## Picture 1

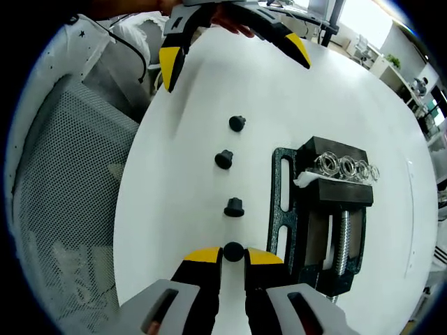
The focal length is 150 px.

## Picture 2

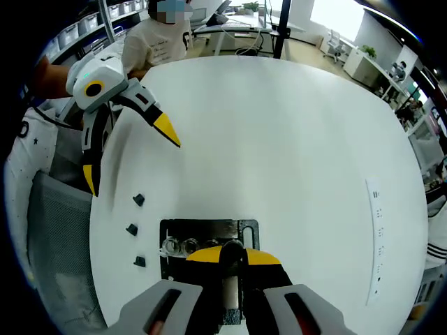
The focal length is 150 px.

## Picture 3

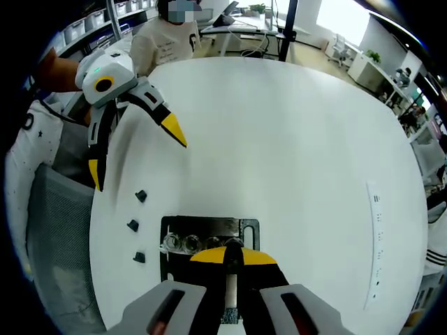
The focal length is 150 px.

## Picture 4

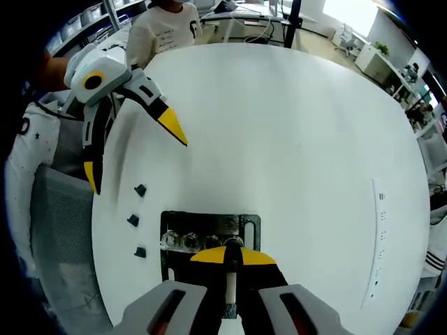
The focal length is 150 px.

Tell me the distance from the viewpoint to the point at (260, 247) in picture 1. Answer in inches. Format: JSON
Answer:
{"result_in": 5.2}
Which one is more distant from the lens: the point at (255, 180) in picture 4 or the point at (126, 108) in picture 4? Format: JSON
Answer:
{"result": "point at (126, 108) in picture 4"}
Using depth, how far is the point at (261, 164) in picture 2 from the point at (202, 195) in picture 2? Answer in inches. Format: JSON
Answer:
{"result_in": 4.0}
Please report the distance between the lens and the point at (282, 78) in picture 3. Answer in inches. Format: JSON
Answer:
{"result_in": 13.1}
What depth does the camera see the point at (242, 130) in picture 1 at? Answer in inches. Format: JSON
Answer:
{"result_in": 6.7}
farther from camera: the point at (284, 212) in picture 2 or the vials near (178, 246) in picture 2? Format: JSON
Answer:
{"result": "point at (284, 212) in picture 2"}
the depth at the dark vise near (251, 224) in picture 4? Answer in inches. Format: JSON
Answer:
{"result_in": 7.5}
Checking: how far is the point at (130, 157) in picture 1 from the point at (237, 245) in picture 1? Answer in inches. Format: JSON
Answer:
{"result_in": 6.6}
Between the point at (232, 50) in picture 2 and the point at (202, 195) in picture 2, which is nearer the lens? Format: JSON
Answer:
{"result": "point at (202, 195) in picture 2"}
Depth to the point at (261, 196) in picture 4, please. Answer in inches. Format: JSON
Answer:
{"result_in": 8.0}
